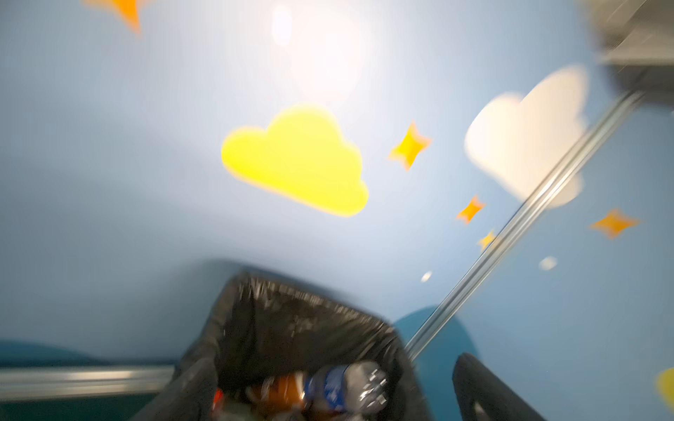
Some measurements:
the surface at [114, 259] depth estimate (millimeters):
342
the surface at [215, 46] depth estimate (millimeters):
251
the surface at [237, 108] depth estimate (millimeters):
287
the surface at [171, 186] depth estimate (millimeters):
313
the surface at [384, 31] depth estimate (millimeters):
290
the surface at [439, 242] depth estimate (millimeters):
562
